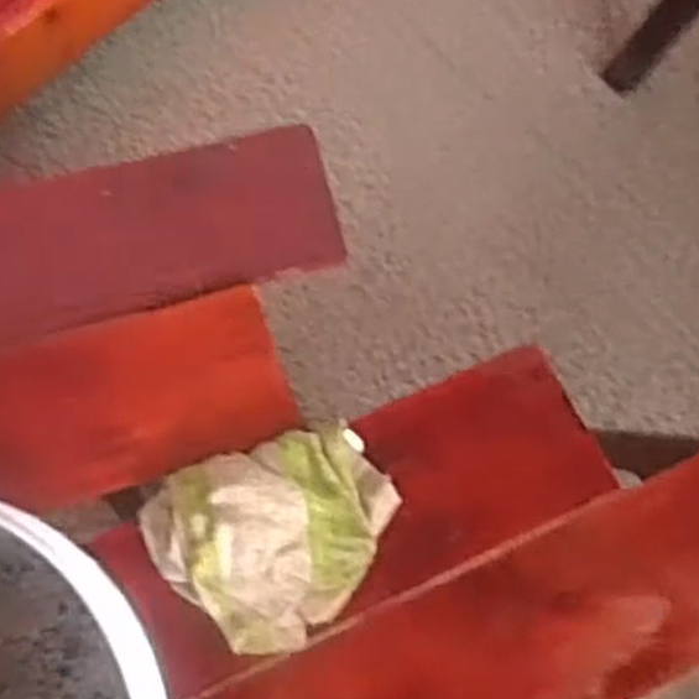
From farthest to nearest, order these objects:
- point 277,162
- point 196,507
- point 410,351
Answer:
point 410,351 > point 277,162 > point 196,507

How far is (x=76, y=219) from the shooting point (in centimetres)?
89.1

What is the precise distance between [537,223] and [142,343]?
829 mm

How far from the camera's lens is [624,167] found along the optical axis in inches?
61.82

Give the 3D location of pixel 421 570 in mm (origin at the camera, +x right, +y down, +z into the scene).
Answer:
(56, 187, 867)

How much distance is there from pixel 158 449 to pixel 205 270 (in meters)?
0.173

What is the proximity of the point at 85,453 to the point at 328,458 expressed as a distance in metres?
0.223

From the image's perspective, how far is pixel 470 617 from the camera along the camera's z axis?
86.8 cm

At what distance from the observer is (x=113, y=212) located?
0.893m

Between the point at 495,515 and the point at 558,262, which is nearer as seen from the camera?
the point at 495,515

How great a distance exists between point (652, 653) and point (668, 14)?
0.951 m

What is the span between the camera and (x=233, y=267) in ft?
2.982

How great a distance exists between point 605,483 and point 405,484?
0.172 metres

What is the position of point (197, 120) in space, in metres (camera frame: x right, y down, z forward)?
(-0.241, -0.362, 1.497)

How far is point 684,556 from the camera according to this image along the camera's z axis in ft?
2.932

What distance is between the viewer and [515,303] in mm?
1491

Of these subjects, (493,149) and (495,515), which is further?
(493,149)

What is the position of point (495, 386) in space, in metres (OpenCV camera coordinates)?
(0.124, 0.030, 0.894)

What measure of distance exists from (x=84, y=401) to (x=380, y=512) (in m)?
0.285

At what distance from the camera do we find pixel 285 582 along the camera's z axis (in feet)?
2.657

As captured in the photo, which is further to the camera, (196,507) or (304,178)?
(304,178)

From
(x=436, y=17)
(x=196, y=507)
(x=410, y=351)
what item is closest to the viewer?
(x=196, y=507)

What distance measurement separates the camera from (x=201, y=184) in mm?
903
